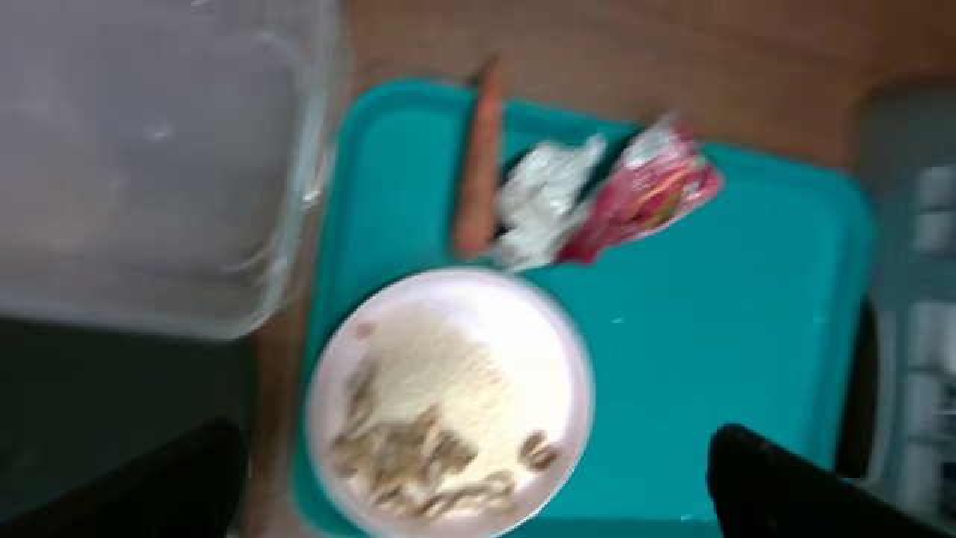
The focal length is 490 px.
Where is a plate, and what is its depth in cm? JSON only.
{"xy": [450, 395], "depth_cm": 32.4}
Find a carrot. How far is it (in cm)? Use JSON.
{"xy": [475, 156], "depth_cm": 30.0}
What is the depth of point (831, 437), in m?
0.40
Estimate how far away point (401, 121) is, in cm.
31.4
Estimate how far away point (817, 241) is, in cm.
39.3
